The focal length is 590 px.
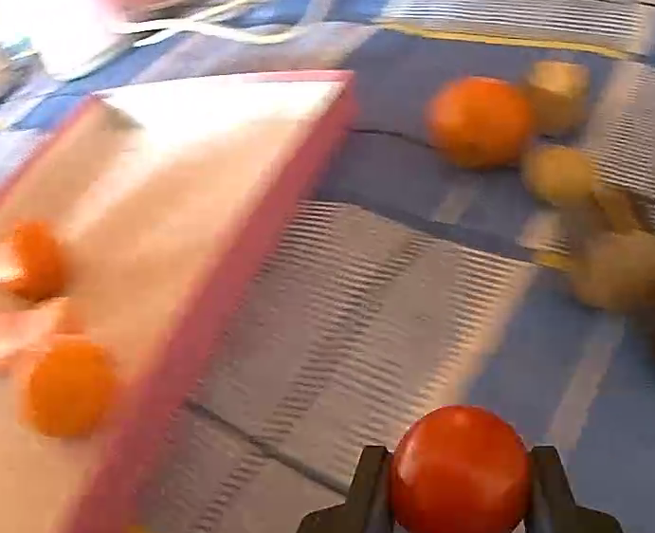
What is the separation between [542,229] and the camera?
0.691ft

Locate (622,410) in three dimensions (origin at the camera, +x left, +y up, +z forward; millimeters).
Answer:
(-84, -42, 150)

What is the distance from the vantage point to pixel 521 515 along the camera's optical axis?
3.93 inches

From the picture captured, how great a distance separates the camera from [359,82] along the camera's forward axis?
1.059 feet

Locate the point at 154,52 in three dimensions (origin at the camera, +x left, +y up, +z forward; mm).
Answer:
(159, 186, 477)

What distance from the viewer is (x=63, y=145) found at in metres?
0.34

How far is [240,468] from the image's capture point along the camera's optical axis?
0.17 meters

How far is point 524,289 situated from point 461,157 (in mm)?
70

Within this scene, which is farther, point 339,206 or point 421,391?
point 339,206

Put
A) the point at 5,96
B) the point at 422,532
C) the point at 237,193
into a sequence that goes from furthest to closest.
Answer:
the point at 5,96 → the point at 237,193 → the point at 422,532

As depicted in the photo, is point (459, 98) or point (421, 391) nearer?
point (421, 391)

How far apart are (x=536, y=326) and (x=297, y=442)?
0.280 ft

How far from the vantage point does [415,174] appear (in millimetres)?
253

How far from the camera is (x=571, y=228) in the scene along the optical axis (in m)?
0.17

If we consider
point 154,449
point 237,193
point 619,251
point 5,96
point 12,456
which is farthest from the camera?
point 5,96

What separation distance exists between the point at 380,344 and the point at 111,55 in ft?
1.48

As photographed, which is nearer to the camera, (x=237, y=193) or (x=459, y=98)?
(x=459, y=98)

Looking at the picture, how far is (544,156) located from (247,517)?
6.64 inches

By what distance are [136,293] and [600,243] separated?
0.610 feet

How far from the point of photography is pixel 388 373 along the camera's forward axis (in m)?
0.18

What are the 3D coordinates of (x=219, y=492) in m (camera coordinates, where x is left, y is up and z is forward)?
(0.036, -0.068, 0.169)

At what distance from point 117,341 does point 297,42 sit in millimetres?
250

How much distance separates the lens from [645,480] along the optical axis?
13.2 cm
